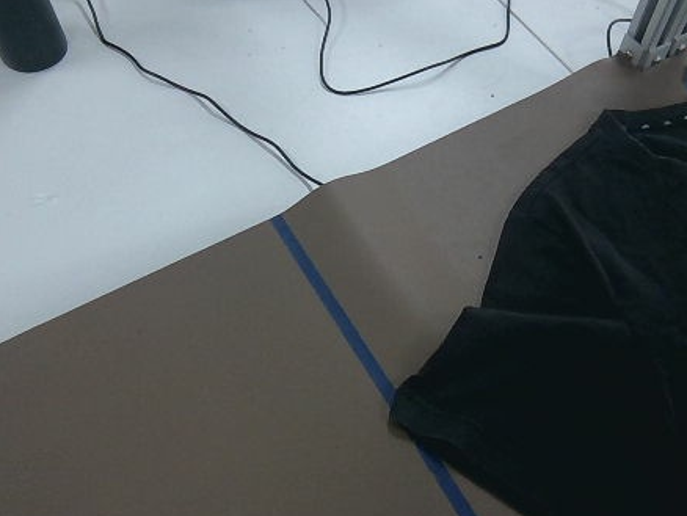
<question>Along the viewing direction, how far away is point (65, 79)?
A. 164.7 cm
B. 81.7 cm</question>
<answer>B. 81.7 cm</answer>
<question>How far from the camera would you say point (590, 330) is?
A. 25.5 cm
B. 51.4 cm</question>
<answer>B. 51.4 cm</answer>
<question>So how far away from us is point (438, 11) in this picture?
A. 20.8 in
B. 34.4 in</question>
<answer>B. 34.4 in</answer>
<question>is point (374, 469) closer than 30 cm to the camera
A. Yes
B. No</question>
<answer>B. No</answer>
